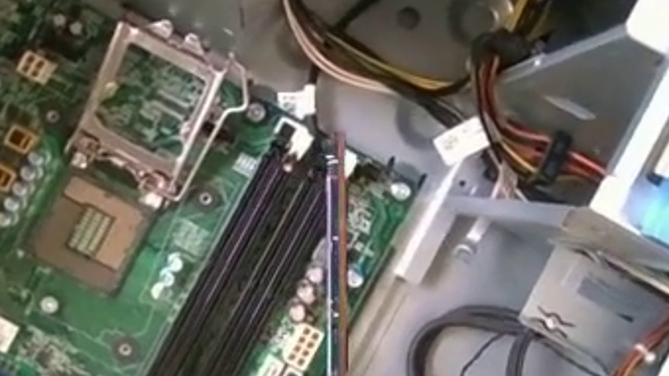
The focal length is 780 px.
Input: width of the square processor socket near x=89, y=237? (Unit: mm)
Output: 41 millimeters
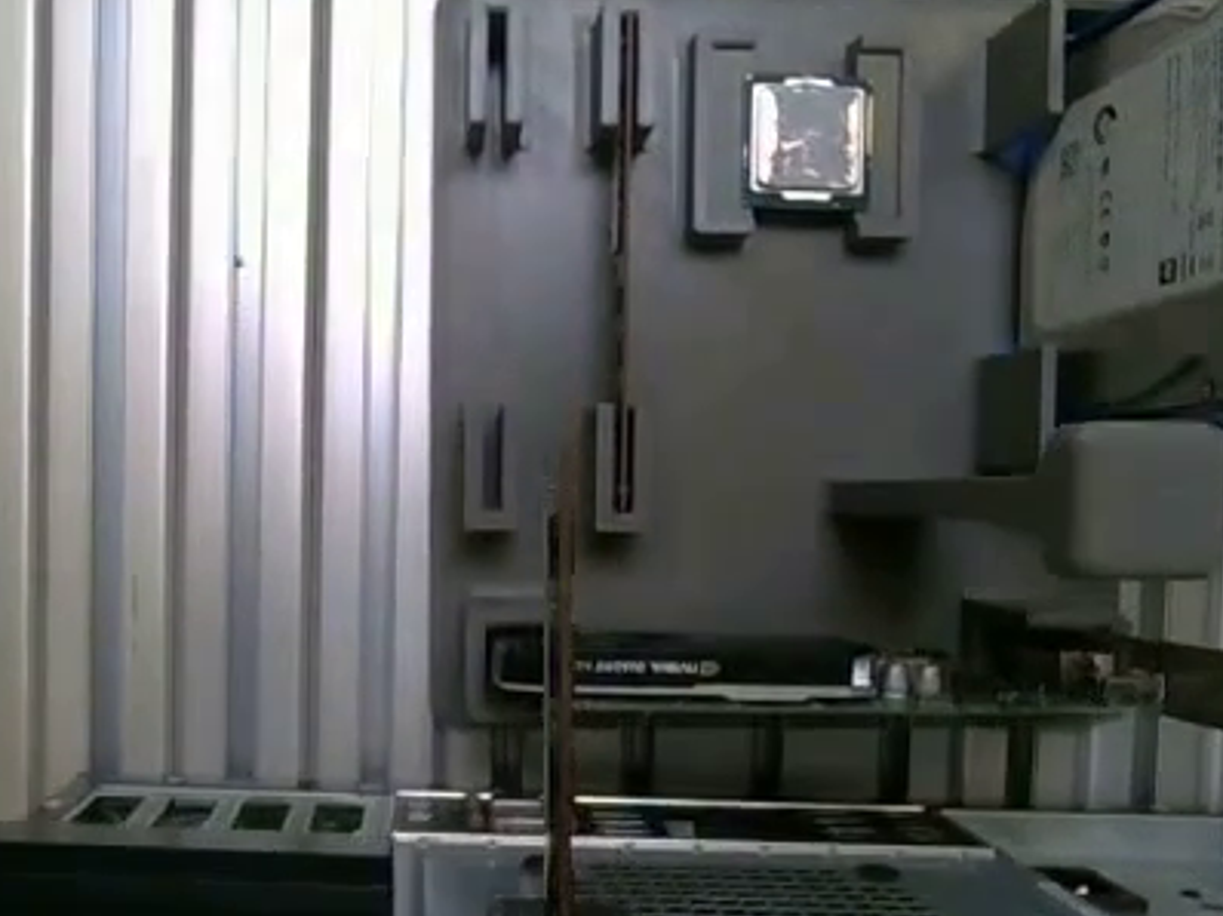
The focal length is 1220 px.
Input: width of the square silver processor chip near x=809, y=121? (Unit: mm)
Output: 34 millimeters
